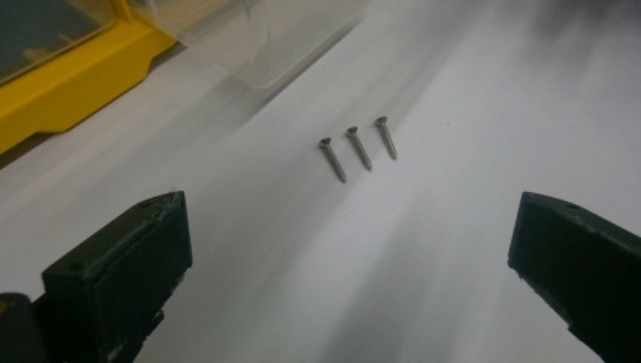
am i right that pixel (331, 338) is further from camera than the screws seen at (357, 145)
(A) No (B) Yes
A
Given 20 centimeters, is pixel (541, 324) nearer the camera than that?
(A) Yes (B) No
A
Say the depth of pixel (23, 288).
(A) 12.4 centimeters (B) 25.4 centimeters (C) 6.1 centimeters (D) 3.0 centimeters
A
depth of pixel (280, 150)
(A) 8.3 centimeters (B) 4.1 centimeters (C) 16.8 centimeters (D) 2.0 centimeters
C
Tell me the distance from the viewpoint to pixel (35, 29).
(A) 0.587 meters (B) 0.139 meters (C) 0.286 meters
B
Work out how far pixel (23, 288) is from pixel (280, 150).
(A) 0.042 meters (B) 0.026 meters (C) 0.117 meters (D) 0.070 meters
C
